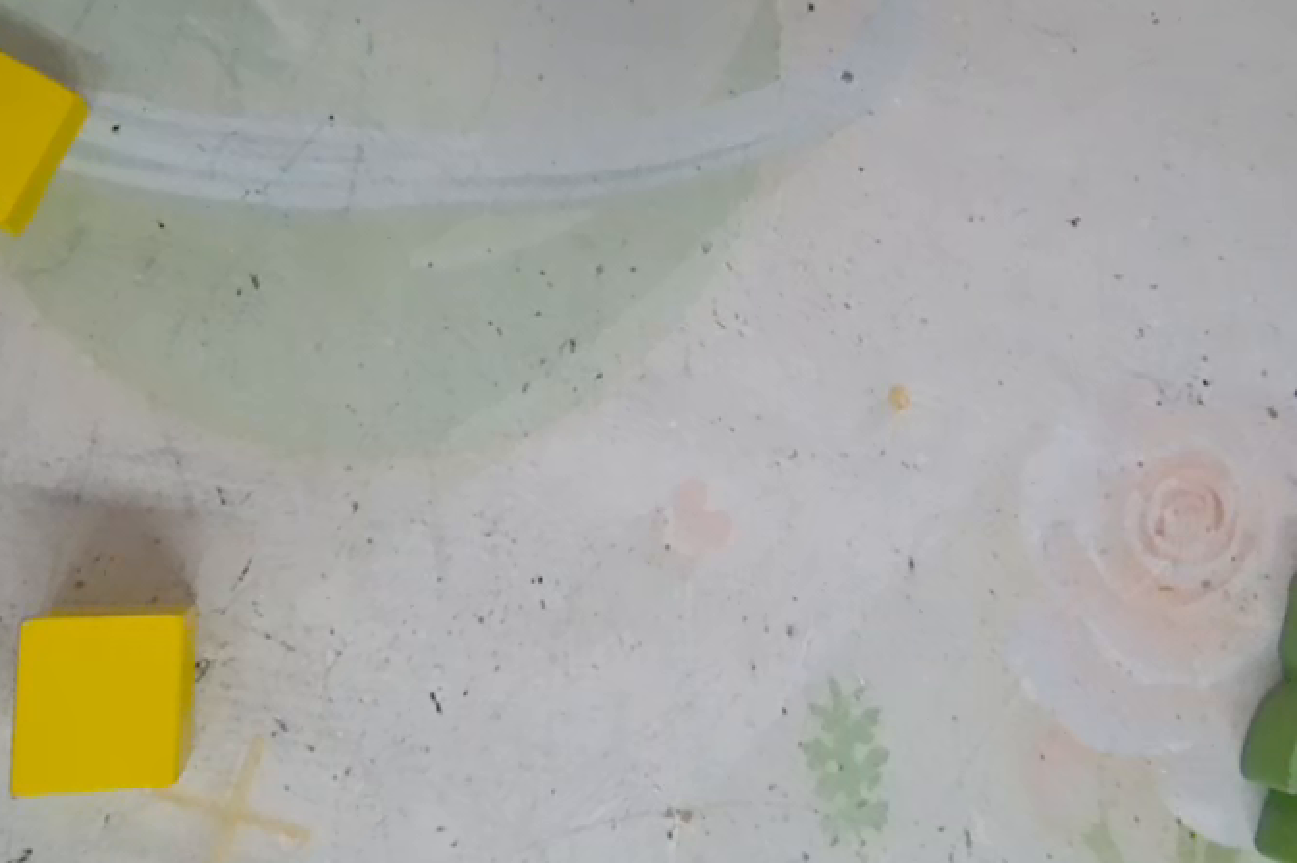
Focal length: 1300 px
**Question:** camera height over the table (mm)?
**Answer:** 305 millimeters

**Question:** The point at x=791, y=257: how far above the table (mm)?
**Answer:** 0 millimeters

